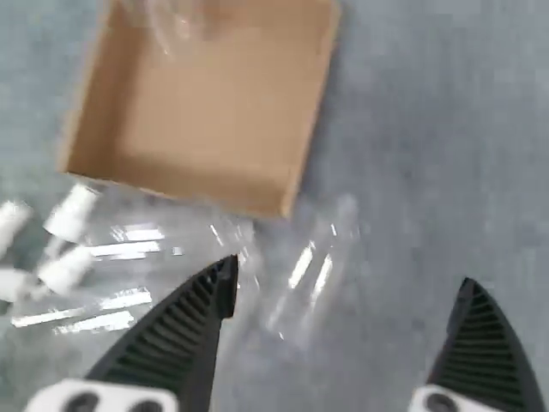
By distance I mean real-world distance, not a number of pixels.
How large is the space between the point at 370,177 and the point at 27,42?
0.34 metres

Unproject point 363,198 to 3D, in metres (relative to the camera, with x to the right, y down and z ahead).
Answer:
(0.065, -0.007, 0.308)

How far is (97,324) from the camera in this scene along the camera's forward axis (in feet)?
0.97

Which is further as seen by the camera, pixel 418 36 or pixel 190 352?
pixel 418 36

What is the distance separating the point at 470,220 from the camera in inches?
11.82

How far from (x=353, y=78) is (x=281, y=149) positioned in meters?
0.09

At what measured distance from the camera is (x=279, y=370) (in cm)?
29.3

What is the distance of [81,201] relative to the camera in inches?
11.91

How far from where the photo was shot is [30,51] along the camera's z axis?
0.36m

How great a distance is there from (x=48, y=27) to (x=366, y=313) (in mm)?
385

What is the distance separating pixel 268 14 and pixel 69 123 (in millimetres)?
189

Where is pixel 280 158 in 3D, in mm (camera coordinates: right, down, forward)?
(-2, -42, 337)

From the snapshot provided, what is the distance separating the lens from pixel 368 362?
0.29m

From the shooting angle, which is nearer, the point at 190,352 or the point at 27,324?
the point at 190,352

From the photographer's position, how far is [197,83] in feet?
1.14

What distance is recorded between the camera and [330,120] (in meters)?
0.33

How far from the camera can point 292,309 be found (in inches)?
11.64

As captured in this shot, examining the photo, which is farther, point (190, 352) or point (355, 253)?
point (355, 253)

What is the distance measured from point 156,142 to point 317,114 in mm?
143

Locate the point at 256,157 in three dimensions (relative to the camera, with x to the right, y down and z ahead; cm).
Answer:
(-2.3, -4.3, 33.8)

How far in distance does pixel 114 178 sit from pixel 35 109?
82 mm
